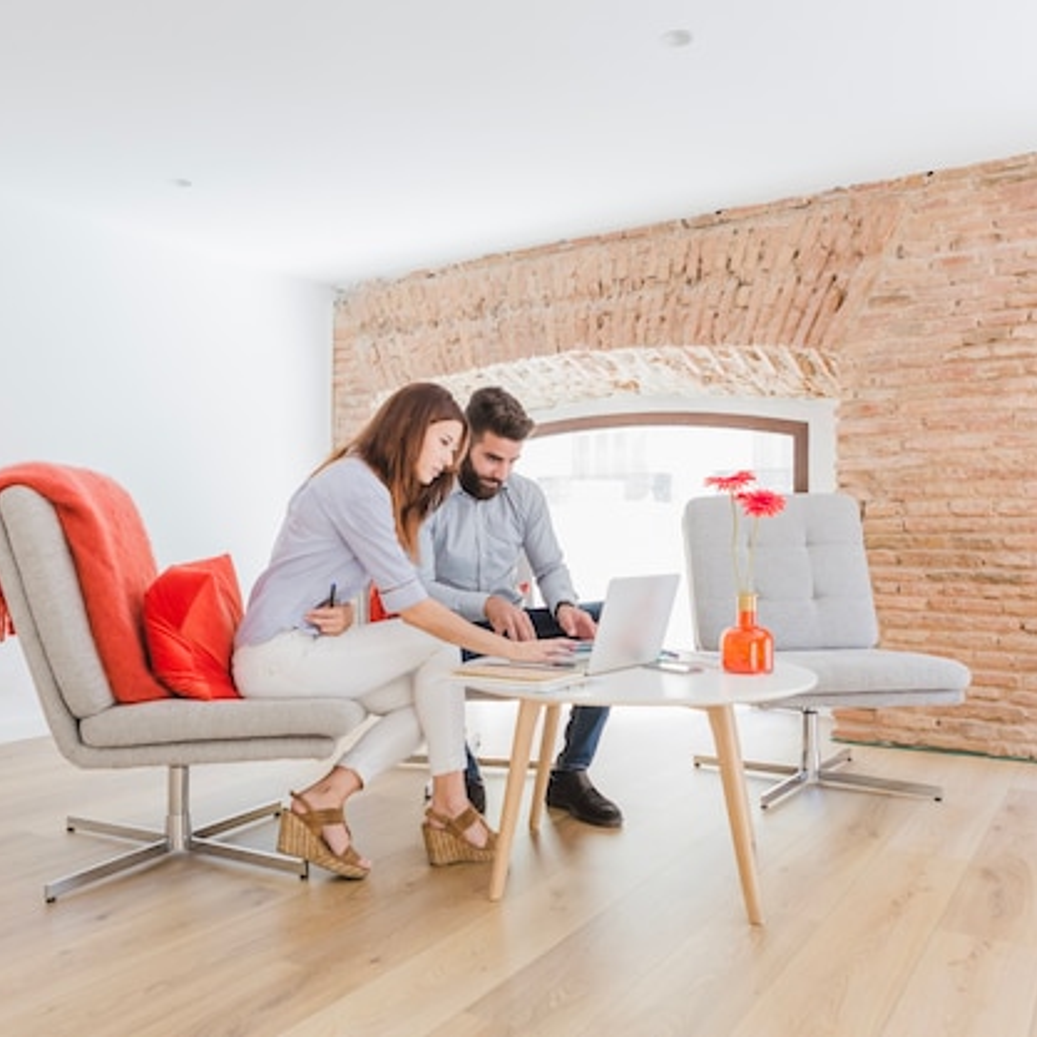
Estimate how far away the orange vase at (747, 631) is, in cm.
243.4
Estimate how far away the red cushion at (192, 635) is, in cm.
243.2
